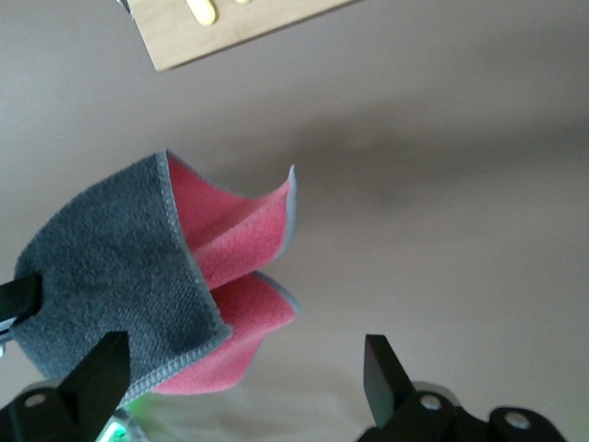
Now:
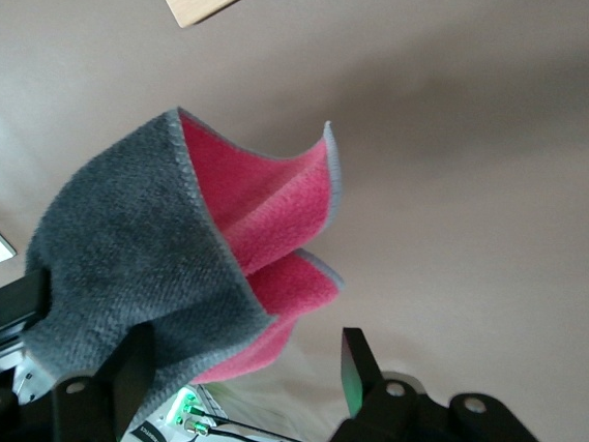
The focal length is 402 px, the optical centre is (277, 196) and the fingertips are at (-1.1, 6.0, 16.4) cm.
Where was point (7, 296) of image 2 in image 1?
out of view
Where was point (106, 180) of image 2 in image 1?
[101, 204]
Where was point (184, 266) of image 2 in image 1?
[158, 278]
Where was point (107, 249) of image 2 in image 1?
[94, 262]
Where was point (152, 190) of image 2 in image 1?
[138, 216]
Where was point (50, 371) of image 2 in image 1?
[32, 359]
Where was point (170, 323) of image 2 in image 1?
[144, 321]
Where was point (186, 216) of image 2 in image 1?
[165, 240]
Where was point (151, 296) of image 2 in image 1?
[129, 301]
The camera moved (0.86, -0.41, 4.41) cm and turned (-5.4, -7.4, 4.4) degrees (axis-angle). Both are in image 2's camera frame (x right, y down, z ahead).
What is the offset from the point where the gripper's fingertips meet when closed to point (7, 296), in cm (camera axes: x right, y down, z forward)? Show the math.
Match in image 1: out of view, so can't triangulate
Depth ≈ 16.3 cm
Right of the camera ≈ -11.1 cm
Down from the camera ≈ 4.1 cm
From the fingertips = (right, down, depth) − fingertips = (-11.1, 4.1, 16.3) − (-1.1, 6.0, 16.4) = (-10.0, -1.9, -0.1) cm
Is that point where the fingertips would close? no
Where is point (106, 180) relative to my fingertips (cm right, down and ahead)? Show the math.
Match in image 1: (101, 204)
Lens distortion: small
Corrected for the turn = (101, 204) rotated by (5.4, 7.4, -4.4) degrees = (159, 178)
Parallax in x = 159 − 106 = 53 px
Pixels from centre = 159 − 277 = -118 px
Depth = (focal length × move right − pixels from centre × move ahead) ÷ parallax = (402 × 0.86 − (-118) × 4.41) ÷ 53 = (345.72 − (-520.38)) ÷ 53 = 866.1 ÷ 53 = 16.3 cm
Right of the camera = (x − centre x) × depth ÷ focal length = (106 − 277) × 16.3 ÷ 402 = -6.9 cm
Down from the camera = (y − centre y) × depth ÷ focal length = (180 − 196) × 16.3 ÷ 402 = -0.6 cm
From the fingertips = (right, down, depth) − fingertips = (-6.9, -0.6, 16.3) − (-1.1, 6.0, 16.4) = (-5.8, -6.6, -0.1) cm
Is that point where the fingertips would close? no
